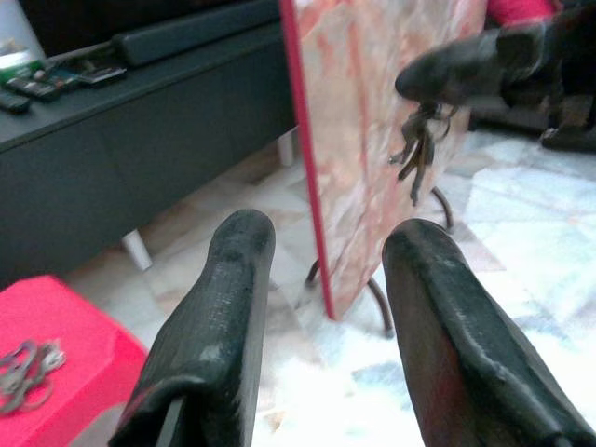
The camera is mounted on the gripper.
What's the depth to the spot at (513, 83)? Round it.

Around 17 cm.

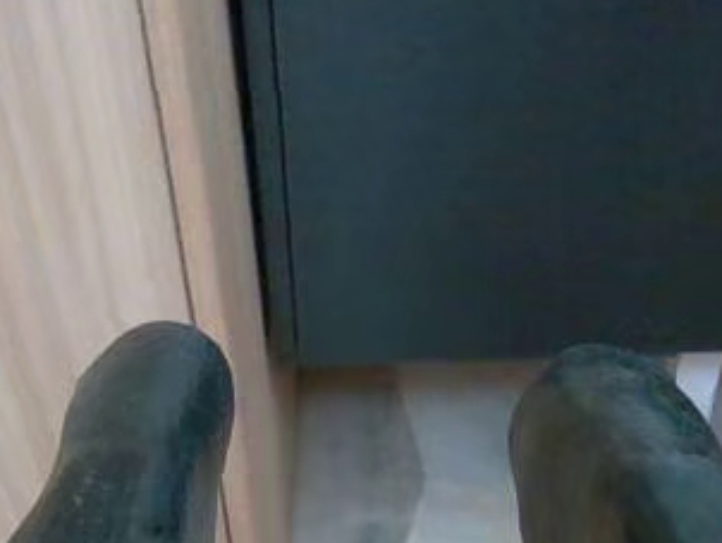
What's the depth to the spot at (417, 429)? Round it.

Around 99 cm.

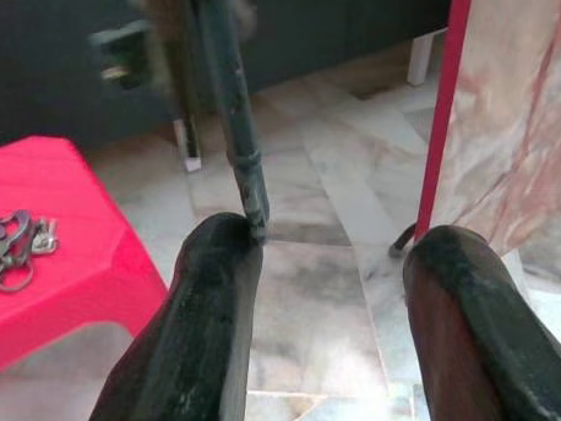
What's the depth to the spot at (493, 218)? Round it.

Around 61 cm.

